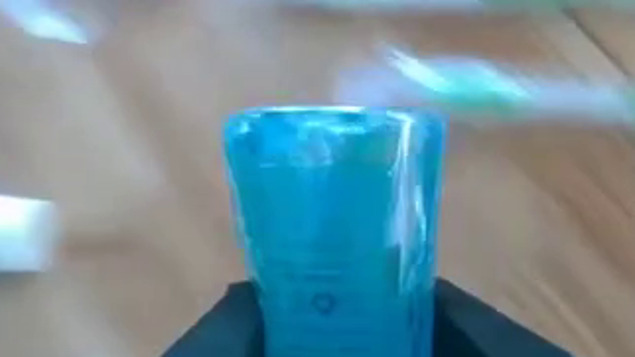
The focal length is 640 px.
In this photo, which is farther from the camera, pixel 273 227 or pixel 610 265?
pixel 610 265

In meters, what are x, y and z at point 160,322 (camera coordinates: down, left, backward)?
(0.041, 0.044, -0.178)

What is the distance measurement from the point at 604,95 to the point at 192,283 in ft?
0.412

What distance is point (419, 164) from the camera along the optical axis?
0.091m

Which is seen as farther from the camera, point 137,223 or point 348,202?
point 137,223

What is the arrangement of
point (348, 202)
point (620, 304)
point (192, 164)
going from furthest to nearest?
point (192, 164) > point (620, 304) > point (348, 202)

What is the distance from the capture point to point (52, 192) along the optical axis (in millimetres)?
192

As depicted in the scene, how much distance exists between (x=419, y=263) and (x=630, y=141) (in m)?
0.113

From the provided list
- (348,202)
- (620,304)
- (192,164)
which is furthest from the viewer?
(192,164)

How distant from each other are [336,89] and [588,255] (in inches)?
3.25

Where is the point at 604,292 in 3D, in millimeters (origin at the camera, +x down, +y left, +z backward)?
(30, -74, -167)

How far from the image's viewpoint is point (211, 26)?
204 mm

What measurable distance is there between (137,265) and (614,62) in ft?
0.480

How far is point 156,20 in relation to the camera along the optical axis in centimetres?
20.7

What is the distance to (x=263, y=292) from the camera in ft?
0.296

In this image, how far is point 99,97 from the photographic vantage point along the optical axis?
200mm

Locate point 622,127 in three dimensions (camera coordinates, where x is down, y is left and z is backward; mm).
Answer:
(-14, -83, -177)

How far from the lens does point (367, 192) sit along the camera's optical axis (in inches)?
3.45

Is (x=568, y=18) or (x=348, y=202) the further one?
(x=568, y=18)

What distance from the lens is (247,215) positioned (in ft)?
0.303

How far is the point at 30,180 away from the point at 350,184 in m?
0.141

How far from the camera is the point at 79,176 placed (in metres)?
0.192

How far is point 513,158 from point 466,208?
0.019m
